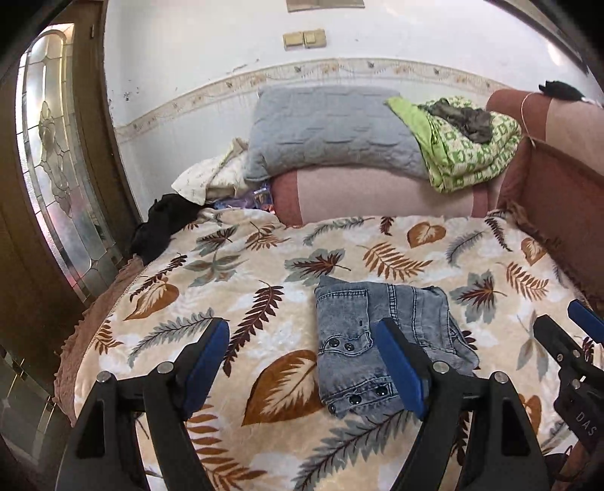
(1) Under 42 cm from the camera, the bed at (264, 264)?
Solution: no
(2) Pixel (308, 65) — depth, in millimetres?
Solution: About 706 mm.
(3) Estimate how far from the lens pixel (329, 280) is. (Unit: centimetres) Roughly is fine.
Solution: About 42 cm.
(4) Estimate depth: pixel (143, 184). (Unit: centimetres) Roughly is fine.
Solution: It's 108 cm away.
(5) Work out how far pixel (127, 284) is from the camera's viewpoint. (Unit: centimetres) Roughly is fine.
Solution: Roughly 56 cm.
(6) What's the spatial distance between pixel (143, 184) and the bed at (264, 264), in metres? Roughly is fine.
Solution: I get 1.07 m.
